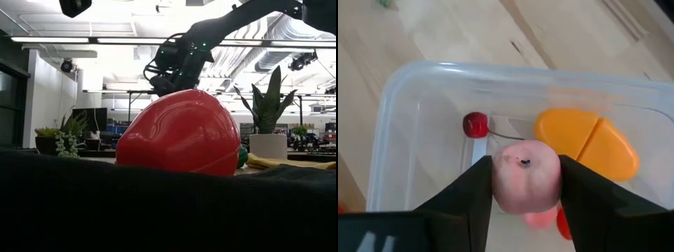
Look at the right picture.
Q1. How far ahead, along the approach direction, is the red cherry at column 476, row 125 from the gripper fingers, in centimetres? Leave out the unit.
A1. 8.5

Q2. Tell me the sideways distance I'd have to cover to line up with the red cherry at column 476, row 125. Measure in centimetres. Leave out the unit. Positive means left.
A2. 3.6

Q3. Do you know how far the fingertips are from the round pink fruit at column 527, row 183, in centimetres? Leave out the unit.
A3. 2.2

